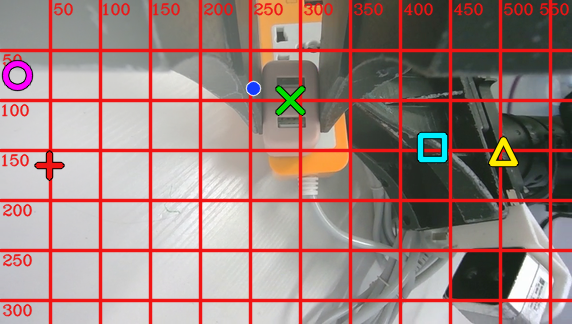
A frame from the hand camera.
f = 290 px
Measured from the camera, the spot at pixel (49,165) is 14.7cm away.
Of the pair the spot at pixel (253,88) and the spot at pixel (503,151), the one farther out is the spot at pixel (503,151).
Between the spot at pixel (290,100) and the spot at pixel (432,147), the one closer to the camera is the spot at pixel (290,100).
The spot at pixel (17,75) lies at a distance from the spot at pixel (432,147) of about 21.9cm.
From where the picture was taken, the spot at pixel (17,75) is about 14.2cm away.
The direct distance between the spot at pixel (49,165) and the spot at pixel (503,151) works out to 24.9cm.
